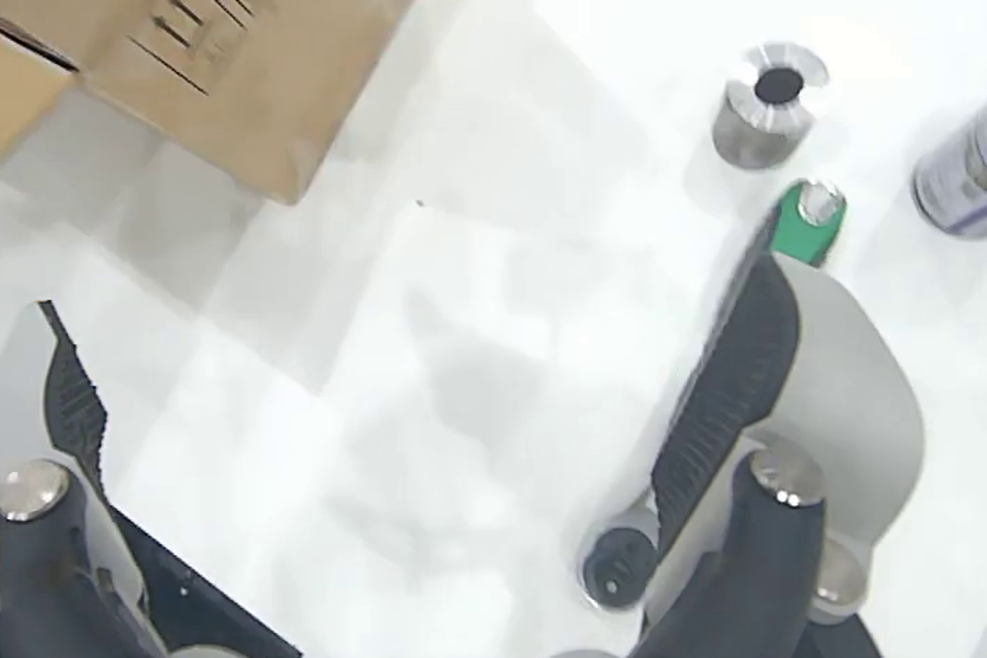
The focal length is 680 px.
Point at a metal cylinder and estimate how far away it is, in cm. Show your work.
Pixel: (769, 103)
Opposite edges: (725, 92), (813, 120)
Size in the image = √((813 - 725)² + (120 - 92)²) = 92 px
True size ≈ 3.6 cm
Distance from the camera = focal length · true size / size in the image = 680 · 3.6 / 92 = 26.6 cm
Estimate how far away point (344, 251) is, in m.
0.367
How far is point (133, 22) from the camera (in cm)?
23.3
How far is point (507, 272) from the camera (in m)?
0.337
